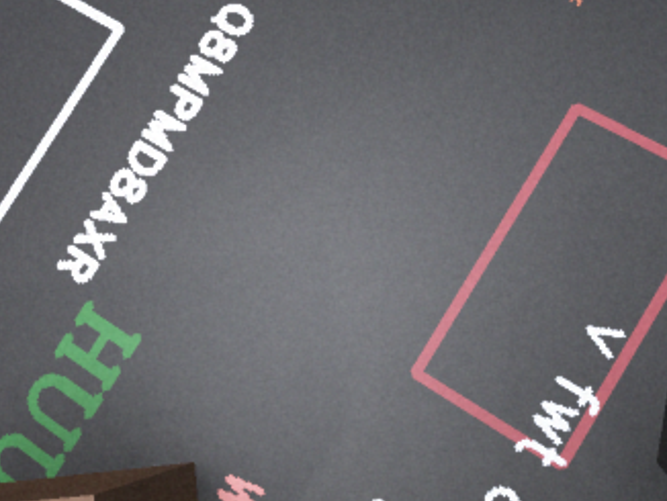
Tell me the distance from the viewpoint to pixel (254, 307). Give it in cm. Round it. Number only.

14

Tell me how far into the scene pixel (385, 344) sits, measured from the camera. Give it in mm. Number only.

137

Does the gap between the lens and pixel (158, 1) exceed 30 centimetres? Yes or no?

no

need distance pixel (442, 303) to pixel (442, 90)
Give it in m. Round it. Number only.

0.04

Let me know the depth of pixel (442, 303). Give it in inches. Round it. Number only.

5

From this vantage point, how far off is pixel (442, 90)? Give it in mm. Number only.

143

